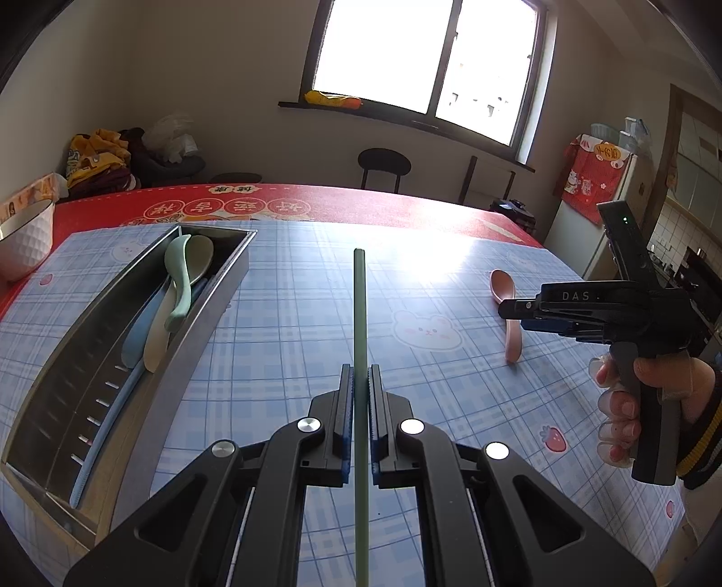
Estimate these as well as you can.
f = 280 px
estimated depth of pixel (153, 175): 0.688 meters
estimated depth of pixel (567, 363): 0.237 meters
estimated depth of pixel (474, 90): 1.180 meters
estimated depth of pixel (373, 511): 0.115 meters
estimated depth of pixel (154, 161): 0.677 meters
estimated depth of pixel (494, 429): 0.166 meters
